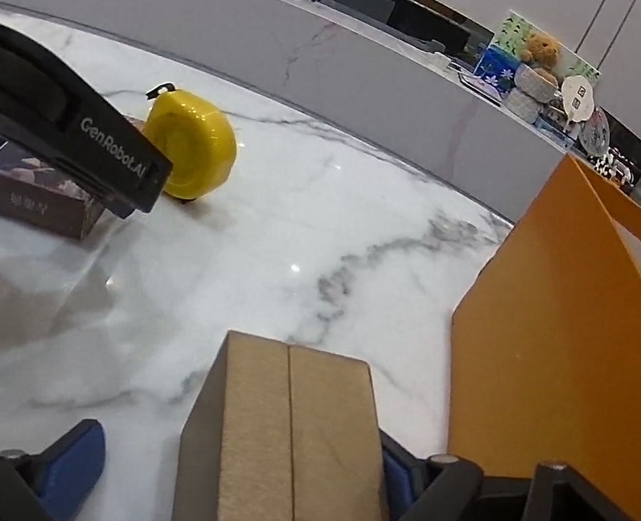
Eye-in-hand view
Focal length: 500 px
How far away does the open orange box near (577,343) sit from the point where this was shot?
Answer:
I'd say 6.3 inches.
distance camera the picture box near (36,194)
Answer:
Roughly 7.7 inches.
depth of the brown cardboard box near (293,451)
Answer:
Estimated at 4.5 inches.
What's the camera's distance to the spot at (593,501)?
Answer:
Roughly 2.9 inches.
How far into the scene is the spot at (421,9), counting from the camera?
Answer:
About 63.4 inches from the camera.
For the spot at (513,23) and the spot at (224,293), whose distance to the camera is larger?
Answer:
The spot at (513,23), by depth.
